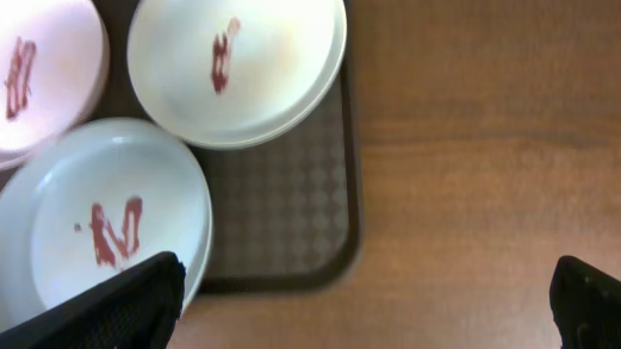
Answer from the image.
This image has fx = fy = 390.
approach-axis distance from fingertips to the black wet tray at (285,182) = 19.2 cm
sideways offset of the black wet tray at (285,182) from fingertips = left 6.4 cm
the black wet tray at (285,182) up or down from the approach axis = down
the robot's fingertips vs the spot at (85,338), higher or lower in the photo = higher
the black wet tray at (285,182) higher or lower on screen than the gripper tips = higher
